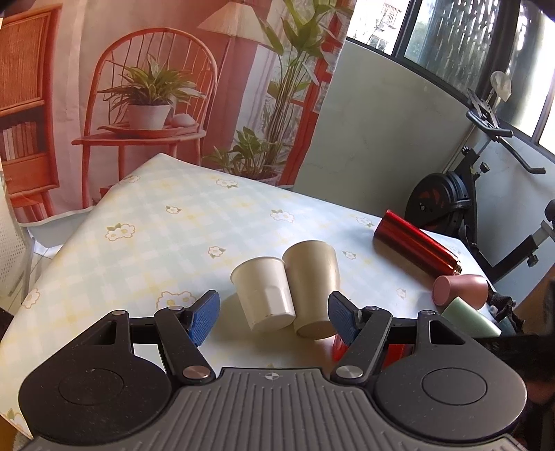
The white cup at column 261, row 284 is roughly 5.1cm across.
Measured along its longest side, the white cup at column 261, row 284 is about 7.4cm.
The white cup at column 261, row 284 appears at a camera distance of 24.7cm.
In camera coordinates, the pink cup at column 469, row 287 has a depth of 33.1cm.
